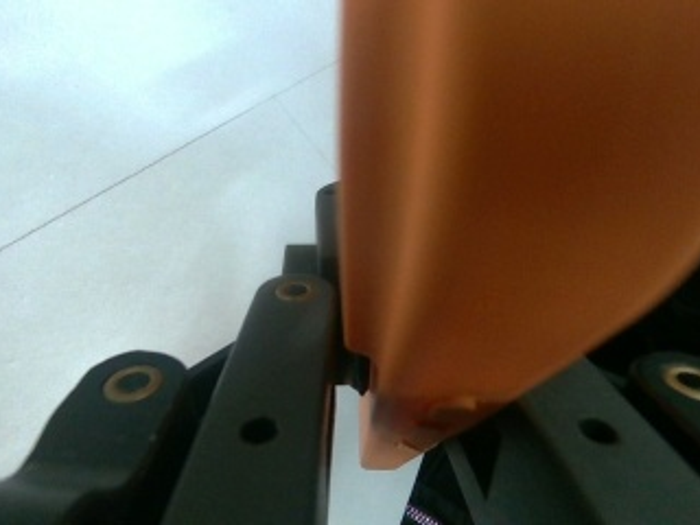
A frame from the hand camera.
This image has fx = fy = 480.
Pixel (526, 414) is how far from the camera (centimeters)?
Roughly 6.0 centimeters from the viewpoint.
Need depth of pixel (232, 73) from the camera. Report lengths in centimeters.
Roughly 28.0 centimeters from the viewpoint.
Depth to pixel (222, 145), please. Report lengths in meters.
Its depth is about 0.250 meters.
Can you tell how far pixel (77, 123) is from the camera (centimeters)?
Somewhere near 19.8 centimeters.
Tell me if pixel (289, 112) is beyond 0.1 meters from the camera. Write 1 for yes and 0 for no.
1
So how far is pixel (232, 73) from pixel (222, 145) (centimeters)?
Straight line: 5.9 centimeters.
